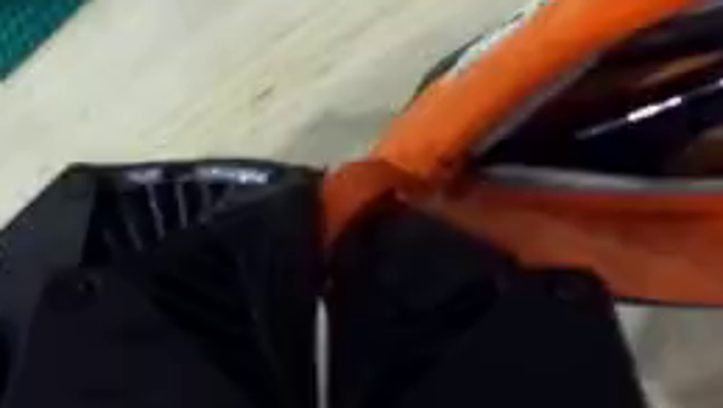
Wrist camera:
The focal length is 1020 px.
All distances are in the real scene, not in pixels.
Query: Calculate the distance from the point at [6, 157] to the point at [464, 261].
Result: 37.2 cm.
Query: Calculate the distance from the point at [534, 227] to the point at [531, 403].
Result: 10.3 cm.
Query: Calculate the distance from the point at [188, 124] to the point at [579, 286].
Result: 28.0 cm.
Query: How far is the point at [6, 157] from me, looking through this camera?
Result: 47.4 cm.
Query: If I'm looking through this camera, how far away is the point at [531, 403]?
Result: 12.3 cm.
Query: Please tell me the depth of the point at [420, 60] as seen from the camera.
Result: 33.7 cm.
